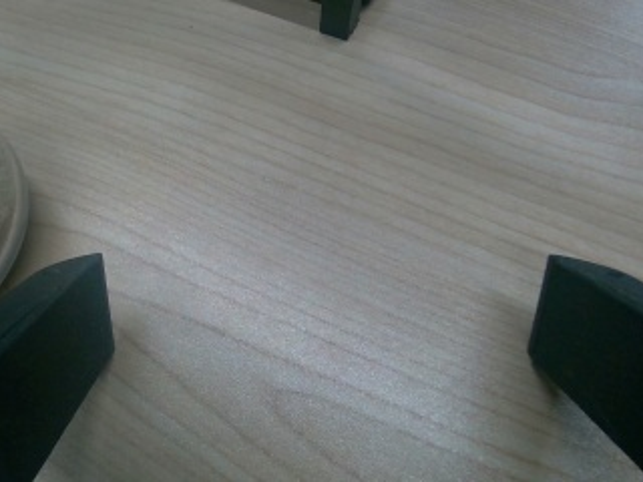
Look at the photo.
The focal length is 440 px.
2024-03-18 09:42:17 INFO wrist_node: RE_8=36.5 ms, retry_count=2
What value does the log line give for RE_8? The log line gives RE_8 as 36.5 ms.
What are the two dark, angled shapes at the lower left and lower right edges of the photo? The gripper's fingers
How far apart are the desk at pixel (x=358, y=201) and point (x=274, y=93) in real space, point to point, in millimetres? Number only. 61
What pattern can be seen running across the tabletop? It has thin, slightly wavy grain lines running diagonally across it.
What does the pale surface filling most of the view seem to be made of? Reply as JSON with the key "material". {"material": "wood or wood-look laminate"}
